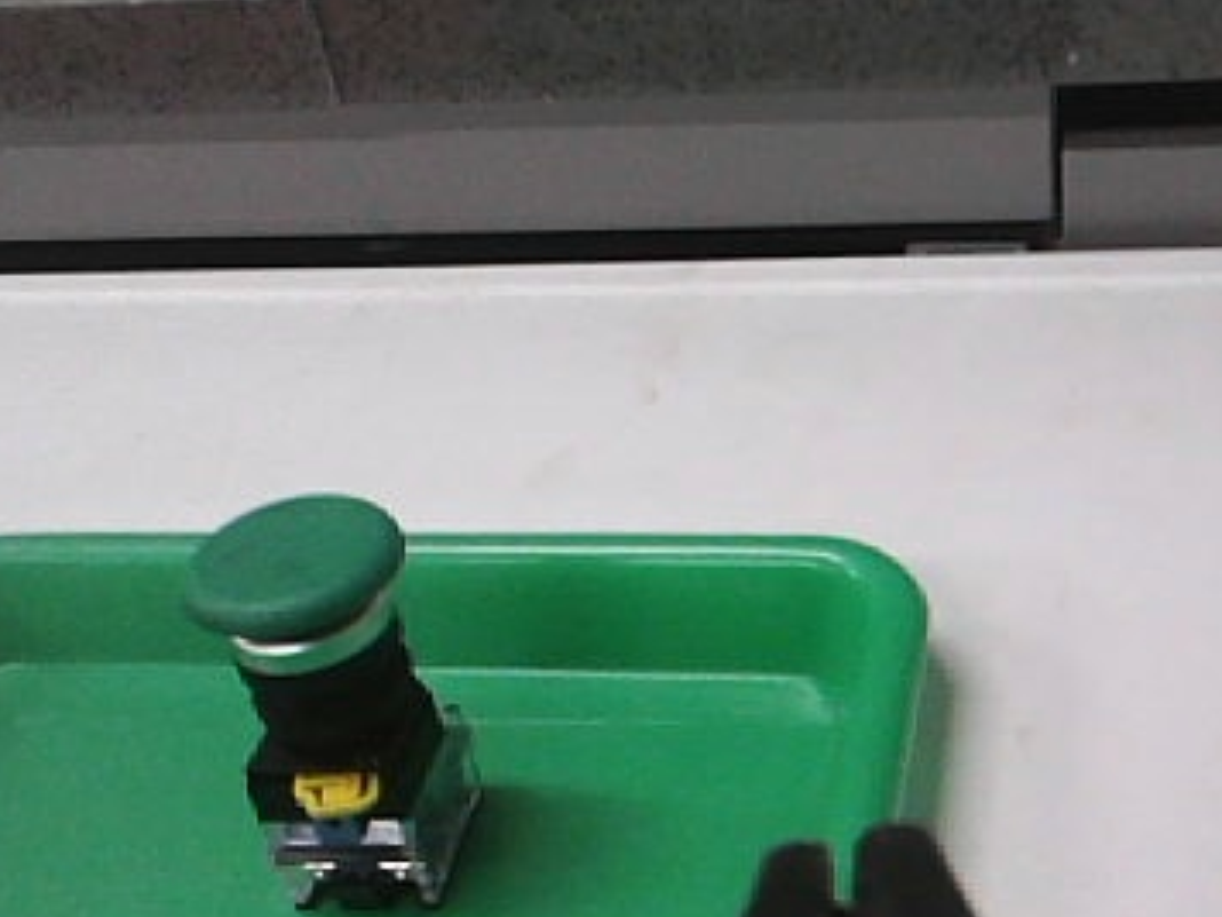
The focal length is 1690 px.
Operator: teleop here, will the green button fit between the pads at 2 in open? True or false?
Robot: true
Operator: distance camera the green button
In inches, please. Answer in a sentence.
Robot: Measured from the camera, the green button is 11.6 in away.
